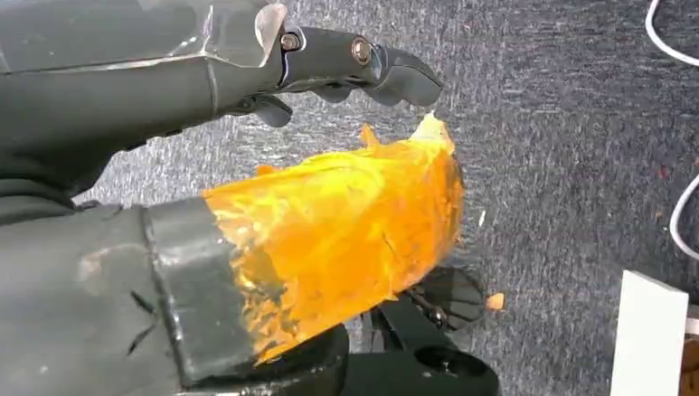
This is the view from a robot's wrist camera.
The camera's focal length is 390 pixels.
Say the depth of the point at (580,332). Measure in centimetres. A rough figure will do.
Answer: 58 centimetres.
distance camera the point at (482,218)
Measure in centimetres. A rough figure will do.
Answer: 64 centimetres.
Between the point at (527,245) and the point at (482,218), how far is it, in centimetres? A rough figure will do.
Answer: 8 centimetres.
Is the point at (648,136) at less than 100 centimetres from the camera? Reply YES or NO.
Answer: YES.
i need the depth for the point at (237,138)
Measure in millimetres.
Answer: 805 millimetres.
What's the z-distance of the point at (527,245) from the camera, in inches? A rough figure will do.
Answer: 24 inches.
